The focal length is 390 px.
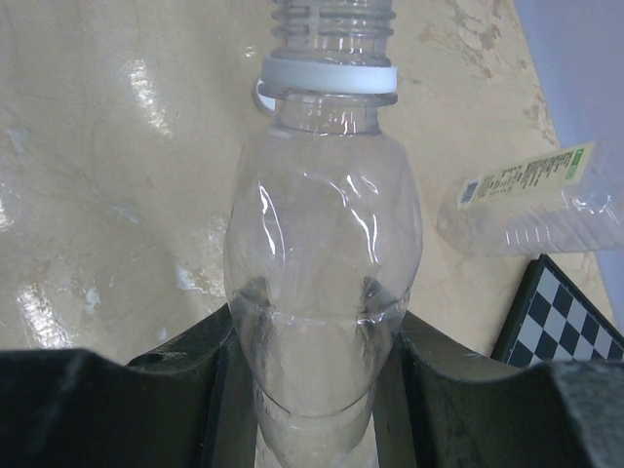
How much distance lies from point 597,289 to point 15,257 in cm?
71.6

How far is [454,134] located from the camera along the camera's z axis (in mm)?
474

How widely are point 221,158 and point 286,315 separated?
0.292 meters

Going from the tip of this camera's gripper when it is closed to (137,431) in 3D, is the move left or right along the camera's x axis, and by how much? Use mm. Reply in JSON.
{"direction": "left", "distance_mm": 20}

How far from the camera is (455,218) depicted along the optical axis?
0.424 metres

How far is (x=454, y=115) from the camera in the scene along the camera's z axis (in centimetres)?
47.7

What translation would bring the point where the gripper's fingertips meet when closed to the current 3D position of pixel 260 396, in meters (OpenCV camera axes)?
(-0.013, 0.019, -0.058)

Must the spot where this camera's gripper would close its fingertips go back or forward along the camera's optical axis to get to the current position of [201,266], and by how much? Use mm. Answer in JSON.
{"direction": "forward", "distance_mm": 181}

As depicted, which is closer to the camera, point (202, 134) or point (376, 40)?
point (376, 40)

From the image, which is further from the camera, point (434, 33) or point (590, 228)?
point (434, 33)

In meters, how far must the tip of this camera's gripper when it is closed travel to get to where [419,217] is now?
0.313

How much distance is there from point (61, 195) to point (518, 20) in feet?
2.029

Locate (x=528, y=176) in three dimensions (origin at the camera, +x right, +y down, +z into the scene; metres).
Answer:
(0.195, -0.059, 0.354)

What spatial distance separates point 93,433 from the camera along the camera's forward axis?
37 millimetres

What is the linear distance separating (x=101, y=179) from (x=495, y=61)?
50.7 cm

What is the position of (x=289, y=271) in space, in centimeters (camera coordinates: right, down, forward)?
(-0.6, 0.7, 8.0)

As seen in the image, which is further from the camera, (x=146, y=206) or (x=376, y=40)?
(x=146, y=206)

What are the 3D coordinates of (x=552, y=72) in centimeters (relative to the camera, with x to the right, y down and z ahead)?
(34.5, -24.8, 56.2)

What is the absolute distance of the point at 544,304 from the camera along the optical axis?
0.490m

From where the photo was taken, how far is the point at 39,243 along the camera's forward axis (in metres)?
0.282

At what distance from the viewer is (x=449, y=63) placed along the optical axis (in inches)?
18.95

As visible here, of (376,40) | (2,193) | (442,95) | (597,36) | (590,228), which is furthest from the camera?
(597,36)

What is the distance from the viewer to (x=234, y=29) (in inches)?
14.20

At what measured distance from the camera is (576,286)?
522mm

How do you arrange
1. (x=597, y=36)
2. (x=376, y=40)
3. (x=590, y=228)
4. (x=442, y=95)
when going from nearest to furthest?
(x=376, y=40)
(x=590, y=228)
(x=442, y=95)
(x=597, y=36)

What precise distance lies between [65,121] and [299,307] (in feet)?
1.011

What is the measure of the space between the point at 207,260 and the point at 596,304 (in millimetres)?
577
